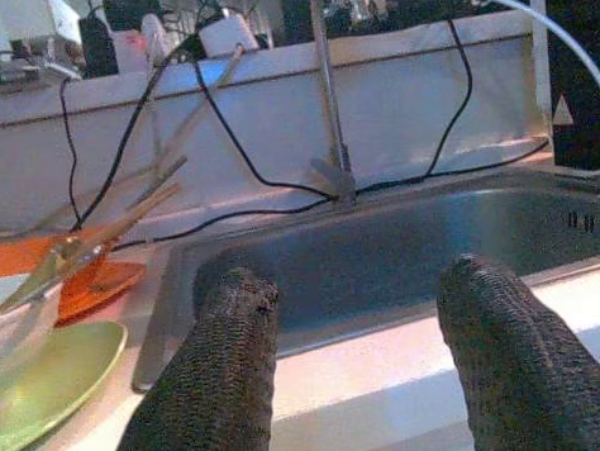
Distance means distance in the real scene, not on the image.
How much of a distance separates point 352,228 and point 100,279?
1.077 ft

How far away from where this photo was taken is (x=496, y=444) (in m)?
0.073

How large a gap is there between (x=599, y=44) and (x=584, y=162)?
0.484ft

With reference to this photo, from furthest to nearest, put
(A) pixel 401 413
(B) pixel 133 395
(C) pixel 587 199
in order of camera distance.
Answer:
(C) pixel 587 199, (B) pixel 133 395, (A) pixel 401 413

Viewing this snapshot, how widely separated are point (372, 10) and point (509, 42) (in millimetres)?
378

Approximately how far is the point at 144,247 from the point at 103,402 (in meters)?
0.428

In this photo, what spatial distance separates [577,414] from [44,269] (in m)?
0.311

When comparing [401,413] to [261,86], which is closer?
[401,413]

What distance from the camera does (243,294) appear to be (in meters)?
0.090

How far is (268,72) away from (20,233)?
39.9 cm

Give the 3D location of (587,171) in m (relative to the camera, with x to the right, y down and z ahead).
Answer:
(0.381, -0.071, 0.658)

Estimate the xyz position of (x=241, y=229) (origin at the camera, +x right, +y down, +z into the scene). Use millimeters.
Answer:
(-82, 7, 722)

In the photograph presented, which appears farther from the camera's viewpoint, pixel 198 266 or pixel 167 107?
pixel 167 107

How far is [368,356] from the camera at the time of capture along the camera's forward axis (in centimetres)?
29.9

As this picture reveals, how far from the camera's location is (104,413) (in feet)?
0.965

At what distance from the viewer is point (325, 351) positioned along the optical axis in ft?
1.032

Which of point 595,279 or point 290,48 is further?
point 290,48

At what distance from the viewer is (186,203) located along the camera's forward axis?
2.456 ft

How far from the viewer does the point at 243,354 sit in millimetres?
74

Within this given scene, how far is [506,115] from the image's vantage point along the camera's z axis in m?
0.827

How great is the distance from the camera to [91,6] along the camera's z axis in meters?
0.747

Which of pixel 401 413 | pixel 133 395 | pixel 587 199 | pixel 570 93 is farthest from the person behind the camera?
pixel 570 93

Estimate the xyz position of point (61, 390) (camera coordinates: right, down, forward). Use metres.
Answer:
(-0.151, 0.105, 0.323)
